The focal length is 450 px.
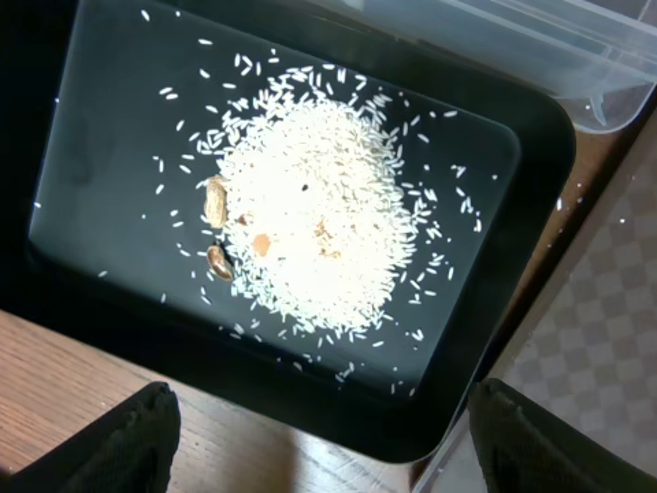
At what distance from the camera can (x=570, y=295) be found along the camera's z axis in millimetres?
239

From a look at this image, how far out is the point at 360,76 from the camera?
0.228 metres

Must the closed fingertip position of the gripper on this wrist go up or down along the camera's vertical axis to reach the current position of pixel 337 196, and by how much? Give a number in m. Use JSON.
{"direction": "up", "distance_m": 0.061}

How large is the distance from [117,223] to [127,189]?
2.2 centimetres

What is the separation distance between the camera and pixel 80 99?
24.5 centimetres

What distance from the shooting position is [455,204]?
236mm

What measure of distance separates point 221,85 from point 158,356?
0.149 metres

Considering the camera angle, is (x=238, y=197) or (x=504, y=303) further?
(x=238, y=197)

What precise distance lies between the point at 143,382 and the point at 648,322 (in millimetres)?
293

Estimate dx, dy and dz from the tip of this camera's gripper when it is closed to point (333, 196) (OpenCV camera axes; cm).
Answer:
(0.5, -6.1, 14.3)

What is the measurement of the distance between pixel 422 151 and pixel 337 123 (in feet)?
0.152

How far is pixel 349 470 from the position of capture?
275 mm

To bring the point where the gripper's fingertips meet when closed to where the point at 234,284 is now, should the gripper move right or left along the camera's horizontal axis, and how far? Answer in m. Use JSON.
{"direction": "left", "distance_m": 0.051}

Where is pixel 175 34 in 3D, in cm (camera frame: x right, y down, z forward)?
(-8.1, -11.3, 23.4)

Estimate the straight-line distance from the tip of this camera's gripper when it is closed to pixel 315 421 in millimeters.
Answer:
150

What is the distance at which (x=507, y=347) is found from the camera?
0.245 m

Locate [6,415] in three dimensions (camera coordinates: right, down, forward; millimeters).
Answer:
(-217, 114, 291)

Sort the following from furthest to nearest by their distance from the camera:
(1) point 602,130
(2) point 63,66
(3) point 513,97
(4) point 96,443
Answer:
(2) point 63,66
(1) point 602,130
(3) point 513,97
(4) point 96,443

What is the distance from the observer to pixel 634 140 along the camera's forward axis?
0.734 ft

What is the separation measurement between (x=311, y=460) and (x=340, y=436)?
6.2 cm

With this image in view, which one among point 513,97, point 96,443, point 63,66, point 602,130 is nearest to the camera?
point 96,443

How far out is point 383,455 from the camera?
0.225m

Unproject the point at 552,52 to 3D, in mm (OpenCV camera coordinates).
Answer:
(83, -72, 166)

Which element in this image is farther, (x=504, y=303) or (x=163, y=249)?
(x=163, y=249)

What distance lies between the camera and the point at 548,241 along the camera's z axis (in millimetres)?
237

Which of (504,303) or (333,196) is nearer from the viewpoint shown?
(504,303)

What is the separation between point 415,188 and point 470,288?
0.062 metres
